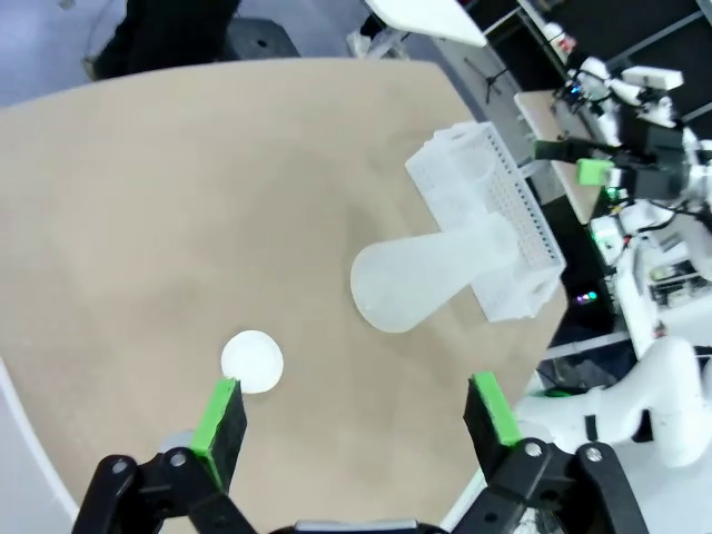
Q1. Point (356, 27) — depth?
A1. 227.8 centimeters

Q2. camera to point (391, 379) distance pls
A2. 42.0 centimeters

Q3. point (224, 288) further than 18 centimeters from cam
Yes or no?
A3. Yes

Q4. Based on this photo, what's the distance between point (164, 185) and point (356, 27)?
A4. 247.6 centimeters

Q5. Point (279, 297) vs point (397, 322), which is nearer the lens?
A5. Point (279, 297)

